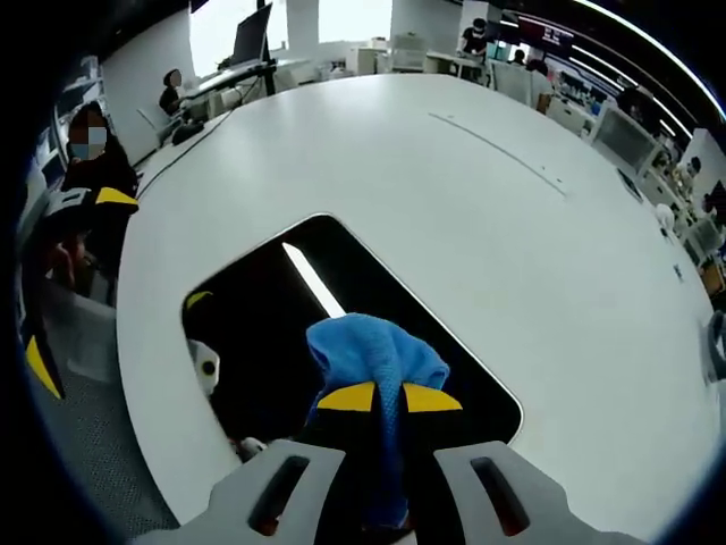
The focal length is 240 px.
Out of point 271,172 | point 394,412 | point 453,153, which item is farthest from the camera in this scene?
point 453,153

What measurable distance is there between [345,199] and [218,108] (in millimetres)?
2452

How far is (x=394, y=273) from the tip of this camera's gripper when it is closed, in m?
0.077

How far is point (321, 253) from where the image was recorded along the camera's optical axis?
180mm

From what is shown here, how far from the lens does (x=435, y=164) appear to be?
0.875 ft

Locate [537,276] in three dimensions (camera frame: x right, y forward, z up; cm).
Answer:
(14.4, 18.1, 0.1)

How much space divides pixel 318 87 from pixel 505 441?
0.804 m

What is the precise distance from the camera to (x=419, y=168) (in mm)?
259

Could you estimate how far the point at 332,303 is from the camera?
6.22 inches

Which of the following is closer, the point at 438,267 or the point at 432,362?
the point at 432,362

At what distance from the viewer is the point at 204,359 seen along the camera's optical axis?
0.429 feet

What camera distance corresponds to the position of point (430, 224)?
0.207 m

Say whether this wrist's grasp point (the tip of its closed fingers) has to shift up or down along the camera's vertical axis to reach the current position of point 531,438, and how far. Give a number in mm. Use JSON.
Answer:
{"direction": "down", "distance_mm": 54}

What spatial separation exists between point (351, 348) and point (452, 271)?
0.100 metres

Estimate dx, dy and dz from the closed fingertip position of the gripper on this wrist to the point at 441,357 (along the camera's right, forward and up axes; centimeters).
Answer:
(2.9, 1.2, 0.6)

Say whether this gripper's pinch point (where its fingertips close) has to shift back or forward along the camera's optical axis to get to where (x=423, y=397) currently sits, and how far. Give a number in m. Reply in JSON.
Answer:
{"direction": "back", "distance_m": 0.039}

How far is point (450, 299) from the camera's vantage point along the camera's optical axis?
6.59 inches

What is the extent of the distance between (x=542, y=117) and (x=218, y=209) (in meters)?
0.971

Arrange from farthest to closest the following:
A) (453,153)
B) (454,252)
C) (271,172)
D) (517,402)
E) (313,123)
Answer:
(313,123)
(453,153)
(271,172)
(454,252)
(517,402)

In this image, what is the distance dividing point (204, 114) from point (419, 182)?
7.535 ft

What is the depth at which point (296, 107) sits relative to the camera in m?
0.407

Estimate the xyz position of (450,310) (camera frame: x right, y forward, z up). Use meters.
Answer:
(0.052, 0.163, -0.023)

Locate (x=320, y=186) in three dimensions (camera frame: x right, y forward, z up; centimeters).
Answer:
(-5.9, 23.5, 9.5)

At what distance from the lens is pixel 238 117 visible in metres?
0.414

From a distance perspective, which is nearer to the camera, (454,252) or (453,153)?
(454,252)

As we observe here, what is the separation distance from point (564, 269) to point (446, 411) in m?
0.204

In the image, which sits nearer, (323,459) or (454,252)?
(323,459)
